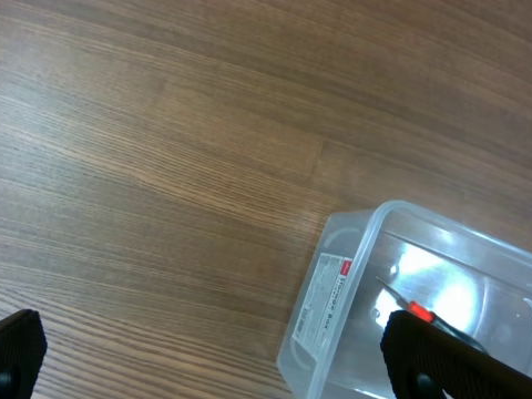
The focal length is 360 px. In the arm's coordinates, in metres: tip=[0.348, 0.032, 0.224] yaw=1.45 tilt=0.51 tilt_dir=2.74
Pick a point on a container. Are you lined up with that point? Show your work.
Container: pixel (490, 287)
Going straight down, the gripper lands at: (175, 246)
Offset right in the picture ≈ 0.333 m
Offset up in the picture ≈ -0.045 m
Picture right, in the arm's axes = (cos(yaw), sin(yaw)) = (cos(1.45), sin(1.45)) = (0.121, 0.993)
Picture up, in the arm's axes = (-sin(yaw), cos(yaw)) = (-0.993, 0.121)
Move = offset right × picture right + offset up × picture up = 0.333 × (0.121, 0.993) + (-0.045) × (-0.993, 0.121) = (0.085, 0.325) m
Target = tip + move = (0.348, 0.032) + (0.085, 0.325) = (0.433, 0.357) m
Distance to move = √(0.085² + 0.325²) = 0.336 m
Lined up (within 0.02 m)? 0.336 ≥ 0.02, so no
